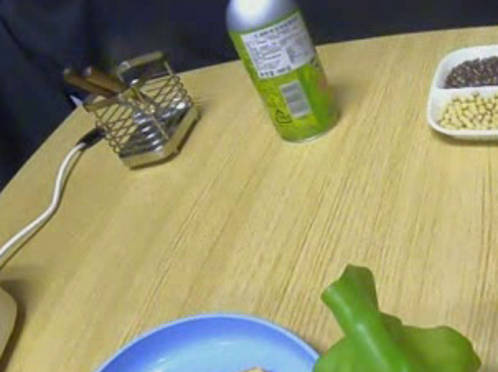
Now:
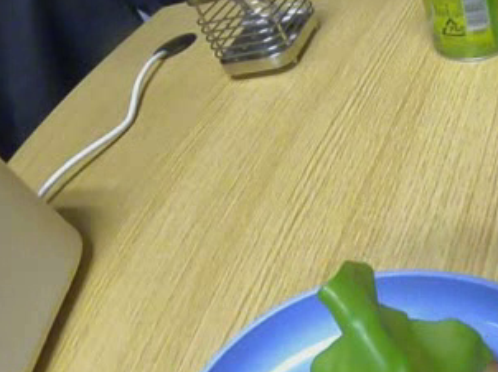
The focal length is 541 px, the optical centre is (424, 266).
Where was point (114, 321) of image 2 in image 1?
[39, 365]
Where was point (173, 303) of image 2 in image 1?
[78, 349]
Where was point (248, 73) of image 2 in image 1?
[141, 164]
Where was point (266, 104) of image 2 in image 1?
[151, 190]
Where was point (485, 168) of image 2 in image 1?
[293, 233]
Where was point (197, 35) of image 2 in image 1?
[103, 131]
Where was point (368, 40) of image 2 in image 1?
[232, 128]
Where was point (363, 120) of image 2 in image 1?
[215, 200]
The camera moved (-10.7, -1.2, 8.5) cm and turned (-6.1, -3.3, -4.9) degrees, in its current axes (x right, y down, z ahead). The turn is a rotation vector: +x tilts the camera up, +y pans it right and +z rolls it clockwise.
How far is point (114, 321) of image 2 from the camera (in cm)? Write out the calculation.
Same point in image 1: (39, 365)
Lens distortion: too large to triangulate
Depth ≈ 30.2 cm
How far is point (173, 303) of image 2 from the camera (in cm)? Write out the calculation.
Same point in image 1: (78, 349)
Lens distortion: too large to triangulate
Depth ≈ 30.2 cm
